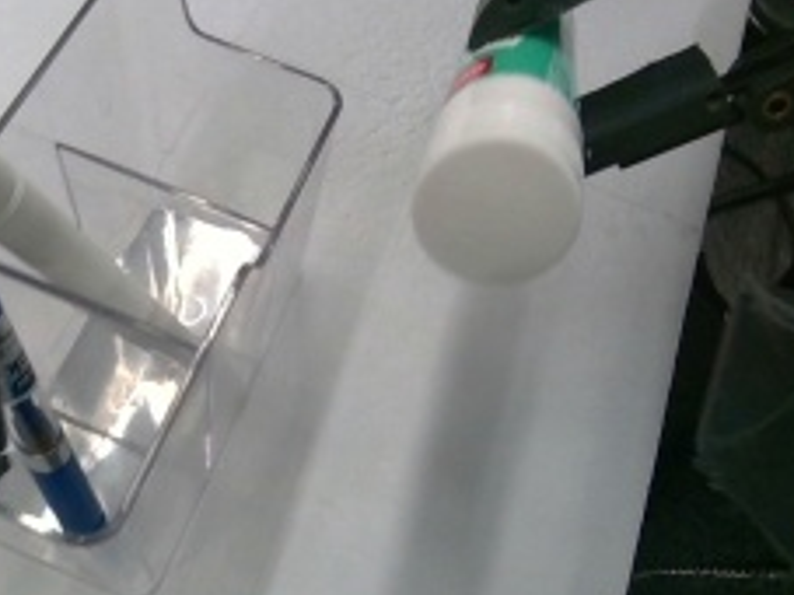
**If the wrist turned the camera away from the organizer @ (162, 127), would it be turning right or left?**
right

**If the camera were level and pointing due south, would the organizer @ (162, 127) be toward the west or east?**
east

